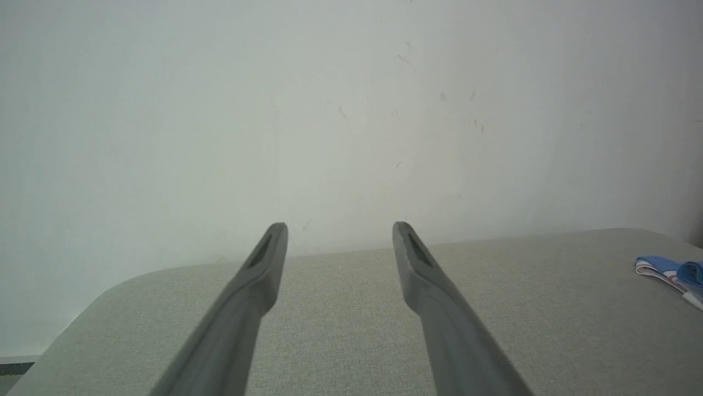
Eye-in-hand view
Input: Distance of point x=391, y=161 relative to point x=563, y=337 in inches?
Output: Somewhere around 15.3 inches.
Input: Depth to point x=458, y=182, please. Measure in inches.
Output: Roughly 23.8 inches from the viewpoint.
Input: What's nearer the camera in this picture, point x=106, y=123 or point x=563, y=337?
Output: Point x=563, y=337 is the nearer one.
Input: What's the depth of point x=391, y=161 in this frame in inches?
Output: The depth is 22.2 inches.
